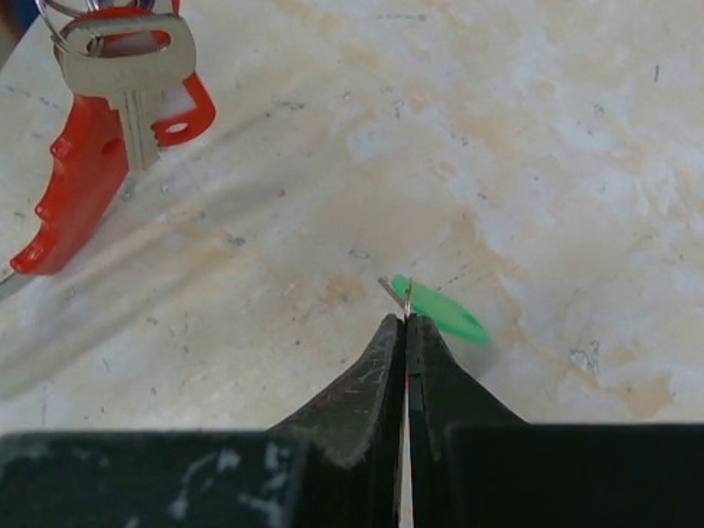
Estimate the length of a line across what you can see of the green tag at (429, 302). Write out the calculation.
True size: about 4.0 cm
Opposite edges: (393, 277), (486, 342)
Apparent size = sqrt((486 - 393)^2 + (342 - 277)^2) = 113 px
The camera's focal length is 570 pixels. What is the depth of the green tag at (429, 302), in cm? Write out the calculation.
Depth = focal length * true size / apparent size = 570 * 4.0 / 113 = 20.2 cm
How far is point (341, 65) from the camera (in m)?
0.21
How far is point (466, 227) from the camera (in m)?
0.20
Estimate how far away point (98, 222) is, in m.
0.19
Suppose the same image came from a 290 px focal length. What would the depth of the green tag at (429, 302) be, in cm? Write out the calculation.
Depth = focal length * true size / apparent size = 290 * 4.0 / 113 = 10.3 cm
